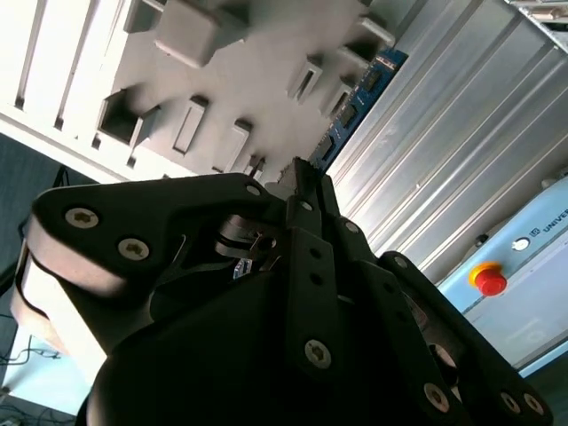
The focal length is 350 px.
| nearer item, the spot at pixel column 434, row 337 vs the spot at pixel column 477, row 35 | the spot at pixel column 434, row 337 |
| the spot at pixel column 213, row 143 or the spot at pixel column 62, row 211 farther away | the spot at pixel column 213, row 143 |
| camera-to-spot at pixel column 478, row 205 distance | 0.390 m |
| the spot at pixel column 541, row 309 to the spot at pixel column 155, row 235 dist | 0.510 m |
